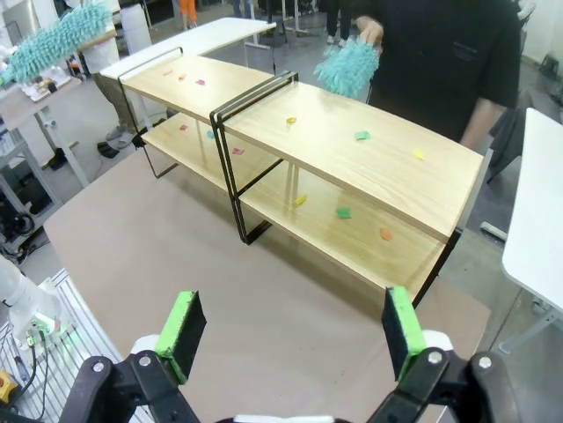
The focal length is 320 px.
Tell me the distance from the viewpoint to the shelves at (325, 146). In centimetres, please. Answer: 45.6 cm.
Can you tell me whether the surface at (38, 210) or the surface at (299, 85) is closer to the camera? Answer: The surface at (299, 85).
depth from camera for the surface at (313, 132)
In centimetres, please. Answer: 48.0 cm.
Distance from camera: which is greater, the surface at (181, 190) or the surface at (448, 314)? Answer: The surface at (181, 190).
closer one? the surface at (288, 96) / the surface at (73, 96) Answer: The surface at (288, 96).
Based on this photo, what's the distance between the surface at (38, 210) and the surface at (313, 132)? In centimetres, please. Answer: 239.7 cm.
